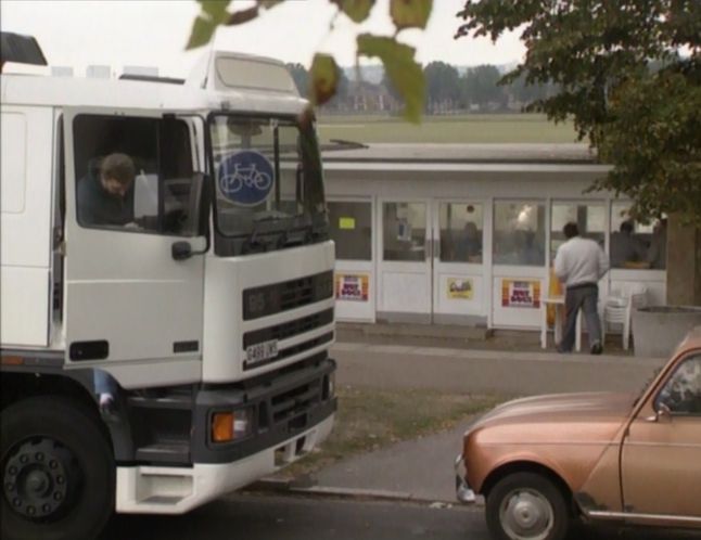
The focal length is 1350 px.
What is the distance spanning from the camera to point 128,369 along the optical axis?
26.2 ft

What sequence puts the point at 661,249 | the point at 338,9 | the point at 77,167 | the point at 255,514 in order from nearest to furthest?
the point at 338,9 < the point at 77,167 < the point at 255,514 < the point at 661,249

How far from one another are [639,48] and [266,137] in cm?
837

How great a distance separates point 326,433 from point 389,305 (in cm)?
1072

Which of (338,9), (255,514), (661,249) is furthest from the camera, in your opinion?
(661,249)

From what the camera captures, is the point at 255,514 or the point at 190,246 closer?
the point at 190,246

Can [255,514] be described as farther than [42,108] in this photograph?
Yes

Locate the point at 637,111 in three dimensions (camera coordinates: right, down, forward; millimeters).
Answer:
(3203, -1774, 15078)

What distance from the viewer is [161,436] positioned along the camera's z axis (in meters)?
8.11

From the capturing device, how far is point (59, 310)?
7840 mm

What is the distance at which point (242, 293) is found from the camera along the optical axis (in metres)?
8.09

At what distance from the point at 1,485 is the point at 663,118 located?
932cm

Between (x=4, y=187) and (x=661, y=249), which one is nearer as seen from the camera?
(x=4, y=187)

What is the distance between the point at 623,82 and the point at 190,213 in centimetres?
885

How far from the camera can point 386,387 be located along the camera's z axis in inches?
559

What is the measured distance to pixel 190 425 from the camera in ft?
26.4

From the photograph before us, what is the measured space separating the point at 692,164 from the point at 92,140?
8834 mm

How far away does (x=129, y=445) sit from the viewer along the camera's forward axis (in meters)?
7.95

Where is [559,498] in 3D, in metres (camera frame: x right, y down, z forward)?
(1.25, 1.36, 8.05)

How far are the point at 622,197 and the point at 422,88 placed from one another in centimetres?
1591

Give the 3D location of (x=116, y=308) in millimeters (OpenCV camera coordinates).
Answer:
(-1367, 225, 7895)

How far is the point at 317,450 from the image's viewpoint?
37.3ft

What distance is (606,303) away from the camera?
18297mm
